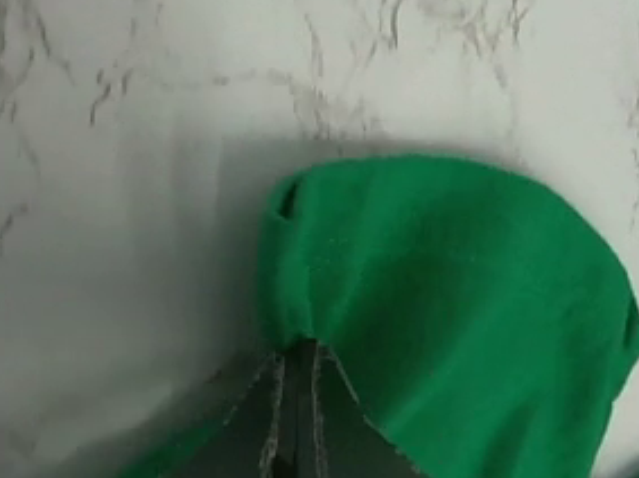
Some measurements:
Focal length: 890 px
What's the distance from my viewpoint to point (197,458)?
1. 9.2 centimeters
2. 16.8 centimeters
1. 9.2 centimeters
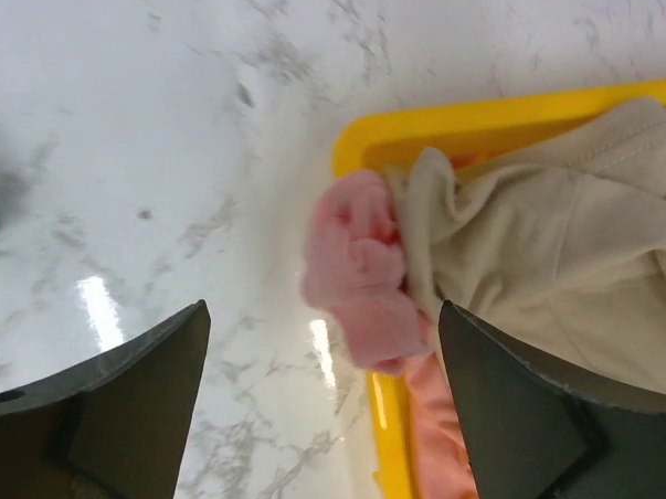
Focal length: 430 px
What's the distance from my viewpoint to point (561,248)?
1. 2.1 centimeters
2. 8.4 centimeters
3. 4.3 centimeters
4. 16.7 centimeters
4. 16.7 centimeters
